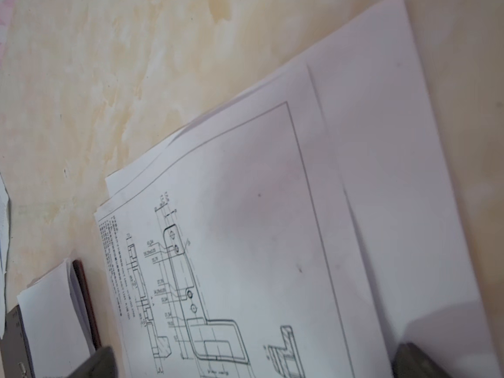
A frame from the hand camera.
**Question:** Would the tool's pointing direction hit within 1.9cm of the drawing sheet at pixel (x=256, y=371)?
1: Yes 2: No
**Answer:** 2

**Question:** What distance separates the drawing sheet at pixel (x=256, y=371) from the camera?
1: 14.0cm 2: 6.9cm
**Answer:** 1

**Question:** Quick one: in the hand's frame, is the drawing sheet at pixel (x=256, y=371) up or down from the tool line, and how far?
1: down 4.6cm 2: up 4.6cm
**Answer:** 1

